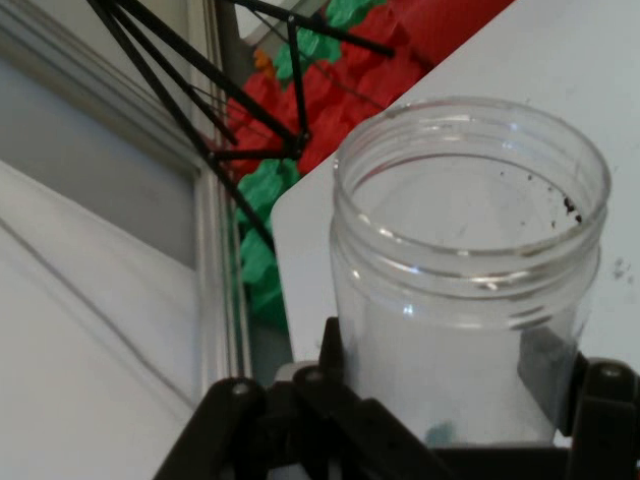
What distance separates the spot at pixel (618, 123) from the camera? About 62.0 cm.
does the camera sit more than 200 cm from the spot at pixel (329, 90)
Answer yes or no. No.
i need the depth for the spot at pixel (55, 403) About 71.2 cm.
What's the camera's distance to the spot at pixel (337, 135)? About 104.8 cm.
